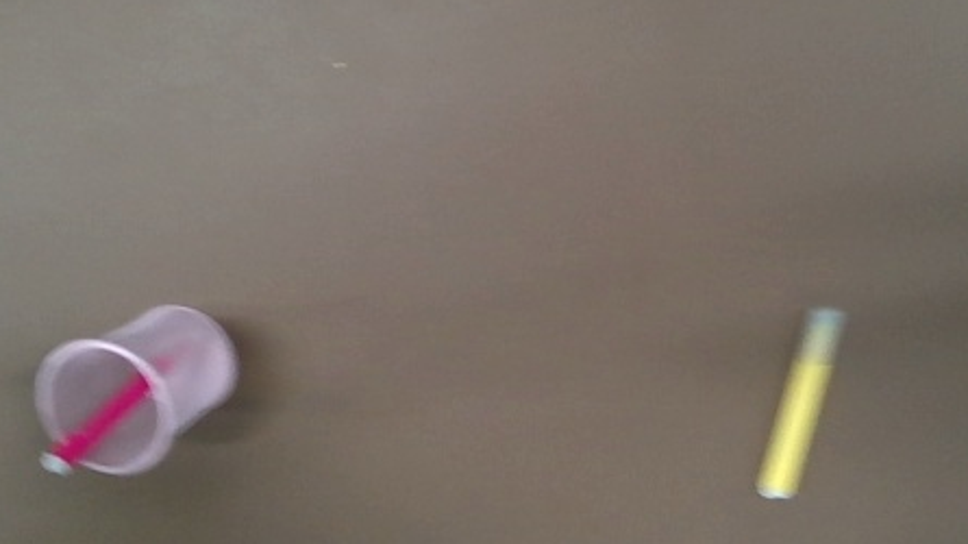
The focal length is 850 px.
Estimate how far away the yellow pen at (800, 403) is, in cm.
58.0
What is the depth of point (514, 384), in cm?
58.7
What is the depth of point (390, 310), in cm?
59.1
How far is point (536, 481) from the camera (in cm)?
60.1
